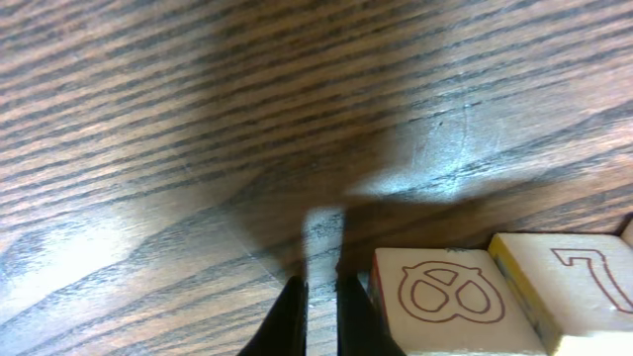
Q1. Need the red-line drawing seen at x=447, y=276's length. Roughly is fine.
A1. About 0.02 m

